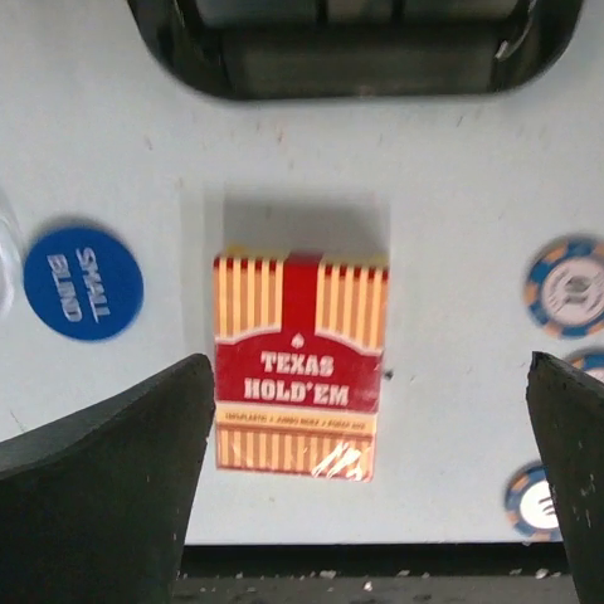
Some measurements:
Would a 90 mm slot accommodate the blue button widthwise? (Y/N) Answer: Y
